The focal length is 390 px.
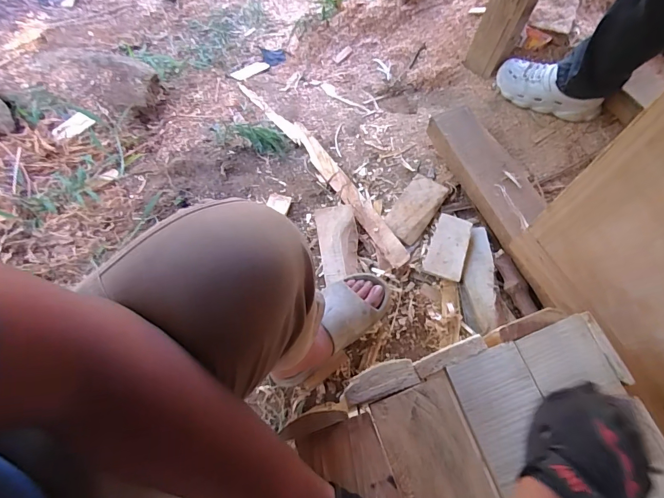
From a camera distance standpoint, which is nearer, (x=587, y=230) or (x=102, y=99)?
(x=587, y=230)

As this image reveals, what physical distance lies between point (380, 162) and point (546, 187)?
1.364ft

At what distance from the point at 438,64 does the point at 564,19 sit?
354mm

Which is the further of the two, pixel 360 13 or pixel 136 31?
pixel 136 31

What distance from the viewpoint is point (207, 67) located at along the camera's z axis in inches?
55.80

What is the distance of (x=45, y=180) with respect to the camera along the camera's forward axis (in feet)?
3.226

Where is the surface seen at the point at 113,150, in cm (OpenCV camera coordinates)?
(-56.9, -25.9, 107.0)

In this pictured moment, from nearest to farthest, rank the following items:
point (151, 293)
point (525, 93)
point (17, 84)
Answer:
point (151, 293) < point (525, 93) < point (17, 84)

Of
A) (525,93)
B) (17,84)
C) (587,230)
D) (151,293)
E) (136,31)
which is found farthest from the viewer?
(136,31)

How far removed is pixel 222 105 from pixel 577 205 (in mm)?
1020

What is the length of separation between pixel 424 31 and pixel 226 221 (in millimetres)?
1239

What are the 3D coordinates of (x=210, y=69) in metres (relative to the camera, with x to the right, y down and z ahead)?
(-0.421, -0.632, 1.412)

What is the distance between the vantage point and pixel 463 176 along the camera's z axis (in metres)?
0.913

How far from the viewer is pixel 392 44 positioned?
4.381ft

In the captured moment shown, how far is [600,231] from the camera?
600 millimetres

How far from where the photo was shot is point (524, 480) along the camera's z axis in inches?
13.04

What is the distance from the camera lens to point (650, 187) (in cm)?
48.9

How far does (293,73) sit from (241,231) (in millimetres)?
1237

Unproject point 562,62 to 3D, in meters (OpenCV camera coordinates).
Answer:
(0.578, -0.467, 0.952)

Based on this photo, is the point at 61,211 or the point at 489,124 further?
the point at 489,124

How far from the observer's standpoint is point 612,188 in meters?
0.540

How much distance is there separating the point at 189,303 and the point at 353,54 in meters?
1.279

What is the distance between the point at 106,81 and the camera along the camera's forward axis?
1151 millimetres
